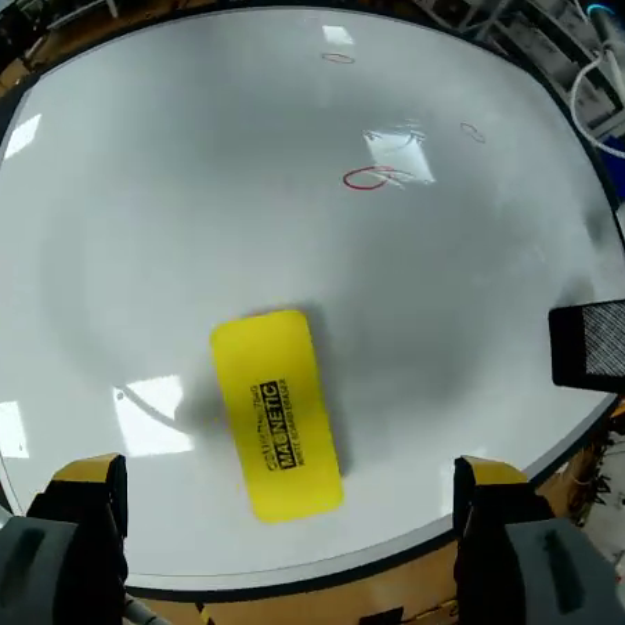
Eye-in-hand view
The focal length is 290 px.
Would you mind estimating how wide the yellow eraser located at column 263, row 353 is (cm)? 4.7 cm
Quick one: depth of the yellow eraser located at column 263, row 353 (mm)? 139 mm
